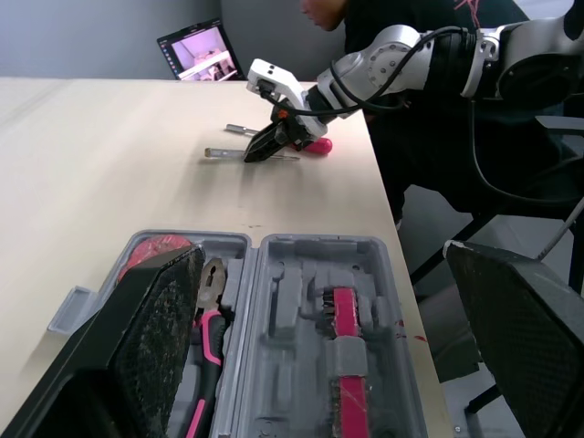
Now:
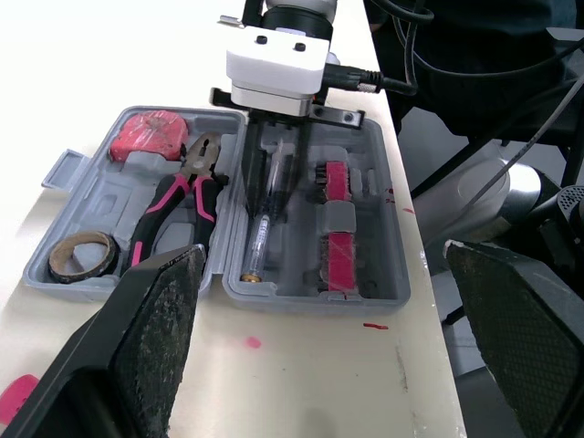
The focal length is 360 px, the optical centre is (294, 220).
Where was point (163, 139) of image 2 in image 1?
hidden
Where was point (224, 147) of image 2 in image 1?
[230, 274]
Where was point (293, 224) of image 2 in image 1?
[302, 363]
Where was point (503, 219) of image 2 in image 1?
hidden
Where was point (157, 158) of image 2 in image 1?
hidden
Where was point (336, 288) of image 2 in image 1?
out of view
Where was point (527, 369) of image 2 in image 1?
on the gripper
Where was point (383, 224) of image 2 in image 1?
[396, 362]
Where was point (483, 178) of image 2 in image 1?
hidden
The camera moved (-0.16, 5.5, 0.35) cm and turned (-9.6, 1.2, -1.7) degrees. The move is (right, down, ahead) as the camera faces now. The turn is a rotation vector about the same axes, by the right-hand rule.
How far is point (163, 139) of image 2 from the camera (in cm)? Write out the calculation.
Same point in image 1: hidden, so can't triangulate
Depth ≈ 30.6 cm
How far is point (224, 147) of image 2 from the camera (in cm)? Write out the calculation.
Same point in image 1: (230, 274)
Lens distortion: small
Without the rotation = (230, 274) rotated by (9.6, -1.2, 1.7) degrees = (222, 211)
Shift in y = 211 - 147 = 64 px
Pixels from centre = 211 - 220 = -9 px
Depth = (focal length · move down - pixels from centre · move ahead) / shift = (360 · 5.5 - (-9) · 0.35) / 64 = (1980 - (-3.15)) / 64 = 1983.15 / 64 = 31.0 cm
